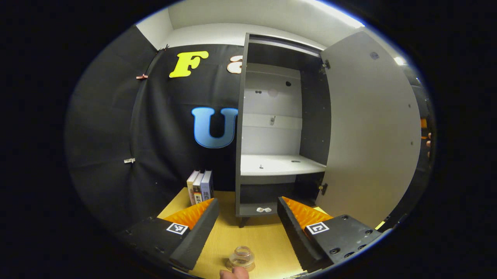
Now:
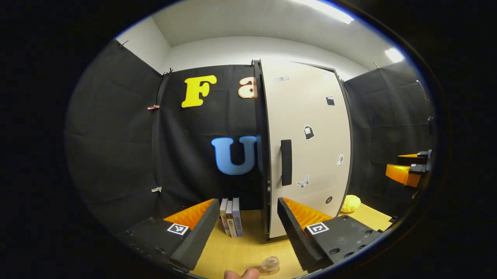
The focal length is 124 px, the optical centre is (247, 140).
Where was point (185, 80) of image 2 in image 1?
[178, 54]
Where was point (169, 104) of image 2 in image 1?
[157, 75]
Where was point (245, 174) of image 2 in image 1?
[222, 149]
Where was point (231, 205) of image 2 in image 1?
[201, 178]
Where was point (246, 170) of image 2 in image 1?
[224, 144]
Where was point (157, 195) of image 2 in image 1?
[129, 167]
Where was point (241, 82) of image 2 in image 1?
[232, 59]
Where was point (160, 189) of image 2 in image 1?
[133, 160]
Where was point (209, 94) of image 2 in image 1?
[198, 67]
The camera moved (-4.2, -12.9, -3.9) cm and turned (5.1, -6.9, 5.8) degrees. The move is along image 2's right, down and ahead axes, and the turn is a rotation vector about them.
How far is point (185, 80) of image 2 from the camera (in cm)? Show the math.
Same point in image 1: (178, 54)
Lens distortion: too large to triangulate
Estimated depth ≈ 84.5 cm
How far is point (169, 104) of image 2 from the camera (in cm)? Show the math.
Same point in image 1: (157, 75)
Lens distortion: too large to triangulate
Estimated depth ≈ 81.8 cm
